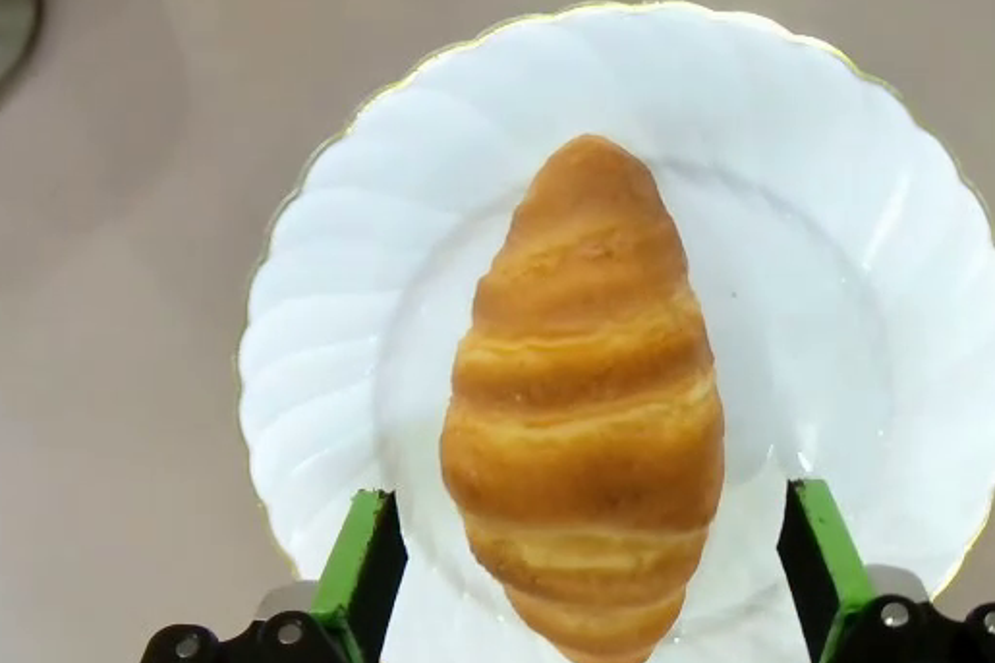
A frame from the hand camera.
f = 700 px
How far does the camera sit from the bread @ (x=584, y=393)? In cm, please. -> Depth: 14.5 cm.
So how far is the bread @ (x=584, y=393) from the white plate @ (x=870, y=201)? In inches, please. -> I'd say 3.4 in.
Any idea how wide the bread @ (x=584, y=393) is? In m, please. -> Best guess: 0.064 m.
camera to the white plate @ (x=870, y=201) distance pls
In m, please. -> The camera is 0.162 m from the white plate @ (x=870, y=201).
